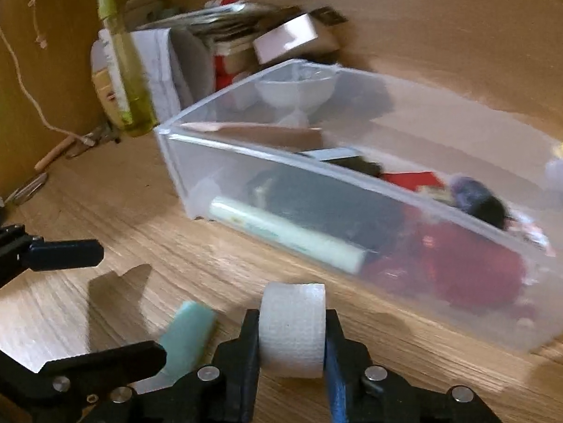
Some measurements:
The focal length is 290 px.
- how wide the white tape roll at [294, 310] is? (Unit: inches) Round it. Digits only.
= 1
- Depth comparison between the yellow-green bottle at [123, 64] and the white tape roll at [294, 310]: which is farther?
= yellow-green bottle
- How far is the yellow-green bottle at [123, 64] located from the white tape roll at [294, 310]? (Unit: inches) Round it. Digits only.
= 14
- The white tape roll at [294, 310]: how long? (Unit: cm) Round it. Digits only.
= 4
